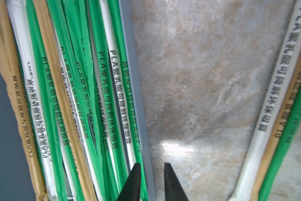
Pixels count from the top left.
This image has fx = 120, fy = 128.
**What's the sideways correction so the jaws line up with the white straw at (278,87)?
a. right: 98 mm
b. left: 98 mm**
a

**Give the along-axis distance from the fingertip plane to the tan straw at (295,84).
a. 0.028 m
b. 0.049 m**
a

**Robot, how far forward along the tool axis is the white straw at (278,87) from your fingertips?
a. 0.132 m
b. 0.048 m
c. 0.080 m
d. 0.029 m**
d

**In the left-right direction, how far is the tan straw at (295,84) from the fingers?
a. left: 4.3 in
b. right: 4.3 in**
b

